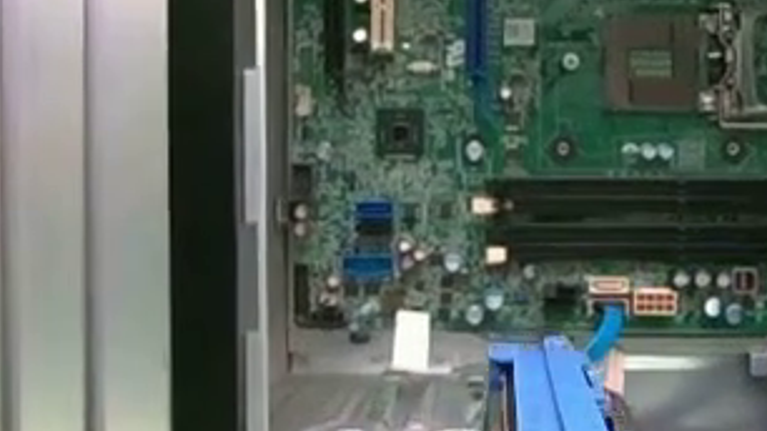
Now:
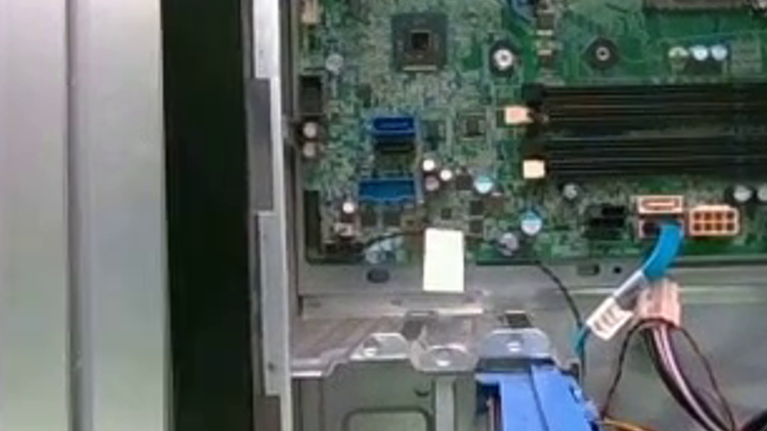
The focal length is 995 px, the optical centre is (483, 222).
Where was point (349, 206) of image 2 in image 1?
[334, 279]
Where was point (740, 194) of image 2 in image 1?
[680, 279]
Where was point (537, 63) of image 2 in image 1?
[504, 156]
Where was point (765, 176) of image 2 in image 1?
[704, 262]
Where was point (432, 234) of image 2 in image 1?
[402, 315]
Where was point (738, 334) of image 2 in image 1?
[676, 398]
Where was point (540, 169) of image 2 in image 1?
[502, 253]
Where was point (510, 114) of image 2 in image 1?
[477, 203]
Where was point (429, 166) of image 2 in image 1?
[405, 246]
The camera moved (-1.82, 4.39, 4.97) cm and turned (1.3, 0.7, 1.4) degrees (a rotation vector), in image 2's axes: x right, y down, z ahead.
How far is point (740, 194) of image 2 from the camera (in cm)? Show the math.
In image 1: (680, 279)
Lens distortion: small
Without the rotation = (680, 279) rotated by (-1.3, -0.7, -1.4) degrees = (669, 297)
Shift in y = 297 - 194 = 103 px
Pixels from centre = 297 - 222 = 75 px
Depth = (focal length * move down - pixels from centre * move ahead) / shift = (995 * 4.39 - 75 * 4.97) / 103 = (4368.05 - 372.75) / 103 = 3995.3 / 103 = 38.8 cm
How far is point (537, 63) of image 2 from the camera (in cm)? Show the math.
In image 1: (504, 156)
Lens distortion: small
Without the rotation = (504, 156) rotated by (-1.3, -0.7, -1.4) degrees = (490, 178)
Shift in y = 178 - 63 = 115 px
Pixels from centre = 178 - 222 = -44 px
Depth = (focal length * move down - pixels from centre * move ahead) / shift = (995 * 4.39 - (-44) * 4.97) / 115 = (4368.05 - (-218.68)) / 115 = 4586.73 / 115 = 39.9 cm
